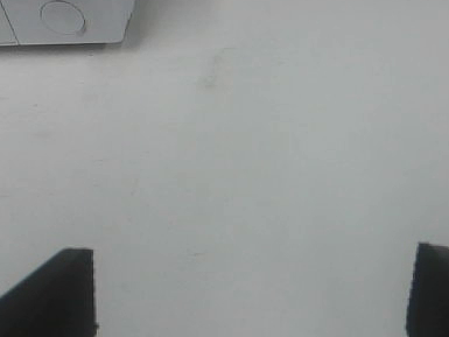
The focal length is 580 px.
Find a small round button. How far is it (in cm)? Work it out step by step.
Pixel: (61, 16)
Edge pixels: (41, 17), (83, 17)
Apparent size = 83 - 41 = 42 px
True size ≈ 3.5 cm
Distance = focal length × true size / apparent size = 580 × 3.5 / 42 = 48.3 cm
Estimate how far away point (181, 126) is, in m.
0.474
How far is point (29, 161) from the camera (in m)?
0.455
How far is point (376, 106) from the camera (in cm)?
48.3
